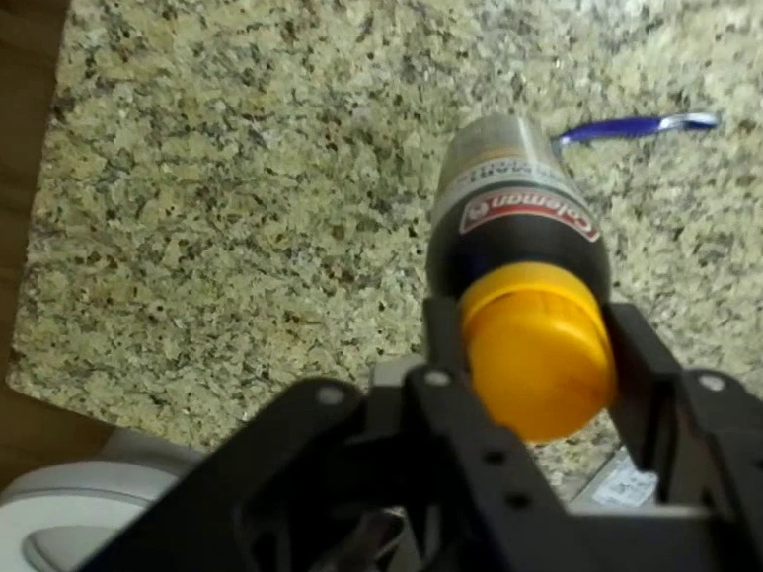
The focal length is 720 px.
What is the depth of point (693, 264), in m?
0.495
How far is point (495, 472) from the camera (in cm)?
9.4
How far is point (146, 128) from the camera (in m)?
0.476
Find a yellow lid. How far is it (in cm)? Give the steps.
Pixel: (537, 342)
Edge pixels: (520, 262), (557, 438)
Size in pixels = √((557 − 520)² + (438 − 262)²) = 180 px
Real size ≈ 3.9 cm
Distance = focal length × real size / size in pixels = 720 × 3.9 / 180 = 15.6 cm
